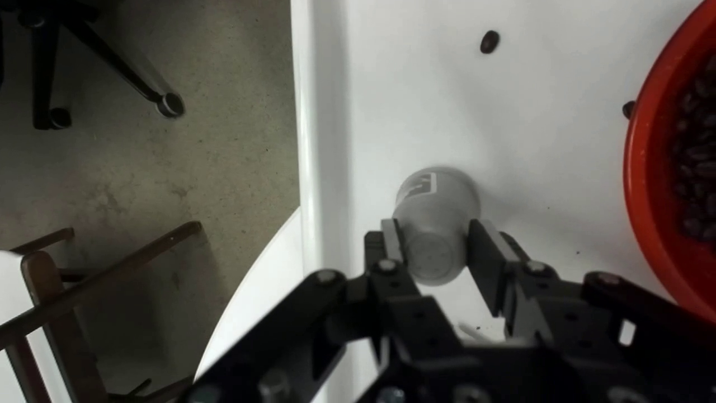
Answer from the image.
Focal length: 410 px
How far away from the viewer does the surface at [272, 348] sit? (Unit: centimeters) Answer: approx. 9.2 cm
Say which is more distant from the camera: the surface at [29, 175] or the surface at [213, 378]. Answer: the surface at [29, 175]
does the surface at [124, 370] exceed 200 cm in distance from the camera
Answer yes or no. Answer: no
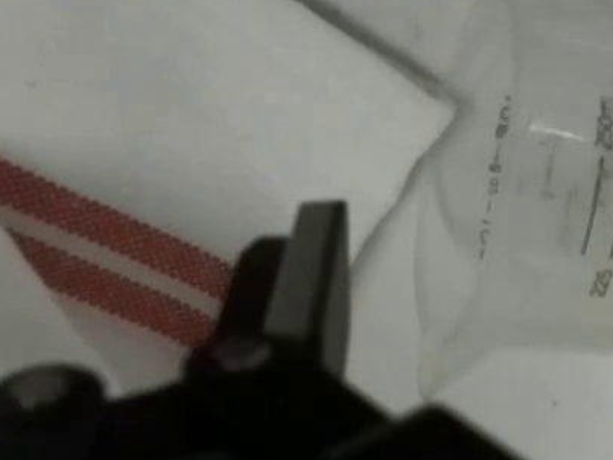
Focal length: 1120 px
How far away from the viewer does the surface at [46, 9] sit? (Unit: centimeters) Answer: approx. 27.4 cm
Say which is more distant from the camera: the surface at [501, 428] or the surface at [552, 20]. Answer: the surface at [501, 428]
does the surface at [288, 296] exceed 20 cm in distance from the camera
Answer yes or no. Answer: no
